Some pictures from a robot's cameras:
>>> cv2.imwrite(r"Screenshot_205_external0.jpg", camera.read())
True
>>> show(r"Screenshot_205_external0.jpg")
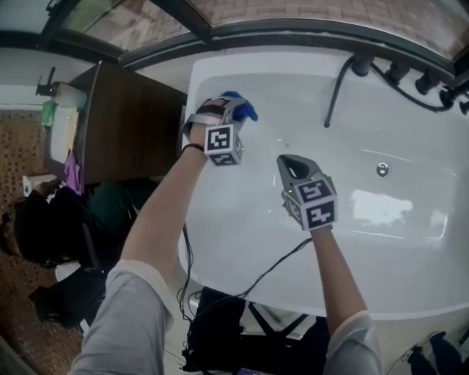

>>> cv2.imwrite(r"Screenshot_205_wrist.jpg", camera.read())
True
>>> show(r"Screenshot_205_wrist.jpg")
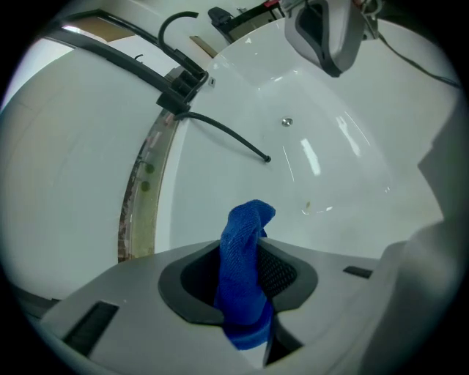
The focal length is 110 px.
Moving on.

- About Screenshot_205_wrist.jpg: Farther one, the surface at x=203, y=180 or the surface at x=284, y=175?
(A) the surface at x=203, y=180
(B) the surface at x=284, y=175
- (B) the surface at x=284, y=175
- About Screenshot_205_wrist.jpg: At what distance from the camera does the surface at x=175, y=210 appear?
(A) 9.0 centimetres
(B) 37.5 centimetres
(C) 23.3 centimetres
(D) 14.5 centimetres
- (D) 14.5 centimetres
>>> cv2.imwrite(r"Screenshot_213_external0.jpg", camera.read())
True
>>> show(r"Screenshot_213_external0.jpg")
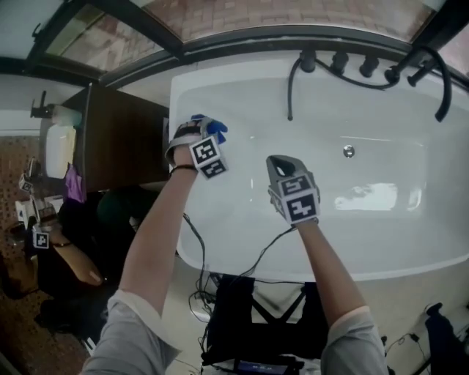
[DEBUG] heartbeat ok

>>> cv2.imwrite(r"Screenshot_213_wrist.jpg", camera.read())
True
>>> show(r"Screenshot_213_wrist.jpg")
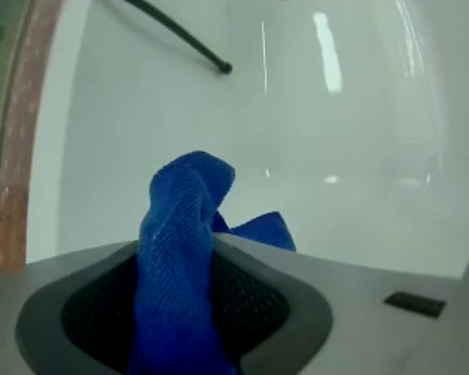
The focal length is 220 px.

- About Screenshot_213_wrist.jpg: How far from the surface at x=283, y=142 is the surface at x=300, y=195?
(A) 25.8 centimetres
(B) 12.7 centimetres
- (B) 12.7 centimetres
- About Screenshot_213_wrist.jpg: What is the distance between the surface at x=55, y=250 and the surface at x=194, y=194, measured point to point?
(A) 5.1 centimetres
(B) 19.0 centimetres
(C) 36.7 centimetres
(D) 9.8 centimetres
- (B) 19.0 centimetres
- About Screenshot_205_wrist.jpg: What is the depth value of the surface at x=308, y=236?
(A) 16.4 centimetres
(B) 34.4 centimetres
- (B) 34.4 centimetres
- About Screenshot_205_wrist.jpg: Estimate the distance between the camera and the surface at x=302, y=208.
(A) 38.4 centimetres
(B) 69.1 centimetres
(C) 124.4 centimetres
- (A) 38.4 centimetres
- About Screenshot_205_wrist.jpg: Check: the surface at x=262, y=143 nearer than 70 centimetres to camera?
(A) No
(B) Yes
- (B) Yes
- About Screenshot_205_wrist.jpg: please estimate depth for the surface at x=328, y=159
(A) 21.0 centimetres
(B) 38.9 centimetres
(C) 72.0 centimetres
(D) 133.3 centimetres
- (B) 38.9 centimetres
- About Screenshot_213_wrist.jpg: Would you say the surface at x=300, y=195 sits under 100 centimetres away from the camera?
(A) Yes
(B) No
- (A) Yes
